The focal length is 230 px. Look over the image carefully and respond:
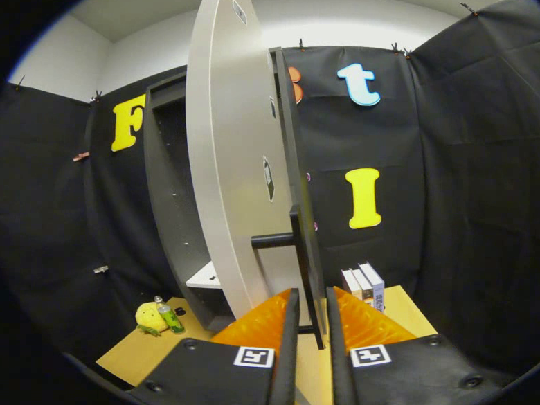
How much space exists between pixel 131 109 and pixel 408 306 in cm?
154.2

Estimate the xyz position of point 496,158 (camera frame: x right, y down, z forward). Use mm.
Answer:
(719, -159, 444)

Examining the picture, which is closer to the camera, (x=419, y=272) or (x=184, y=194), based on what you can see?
(x=184, y=194)

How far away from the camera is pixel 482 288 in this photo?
51.9 centimetres

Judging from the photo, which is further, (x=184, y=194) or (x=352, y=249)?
(x=352, y=249)

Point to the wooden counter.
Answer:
(142,354)

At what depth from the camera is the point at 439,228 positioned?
77.8 centimetres

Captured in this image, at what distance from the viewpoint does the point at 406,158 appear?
2.740 ft

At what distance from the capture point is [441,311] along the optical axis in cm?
74.1

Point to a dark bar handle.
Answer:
(280,239)

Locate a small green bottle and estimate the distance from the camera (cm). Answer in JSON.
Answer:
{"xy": [168, 316], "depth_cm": 65.0}

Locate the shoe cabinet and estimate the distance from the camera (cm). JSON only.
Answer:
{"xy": [169, 212], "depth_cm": 56.0}

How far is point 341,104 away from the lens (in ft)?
2.742

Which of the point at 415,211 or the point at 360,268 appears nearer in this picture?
the point at 360,268

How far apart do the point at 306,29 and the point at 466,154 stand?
3.312 ft

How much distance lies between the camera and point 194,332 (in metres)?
0.693

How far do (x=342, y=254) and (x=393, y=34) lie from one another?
1.347m

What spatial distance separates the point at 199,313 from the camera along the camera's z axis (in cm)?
57.2

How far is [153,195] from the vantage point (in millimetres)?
502

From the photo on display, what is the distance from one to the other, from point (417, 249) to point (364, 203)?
39.0cm

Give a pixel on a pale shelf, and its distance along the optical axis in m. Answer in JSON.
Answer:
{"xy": [206, 276], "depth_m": 0.588}

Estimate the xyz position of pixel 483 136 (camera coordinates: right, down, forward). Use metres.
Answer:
(0.705, -0.258, 0.476)
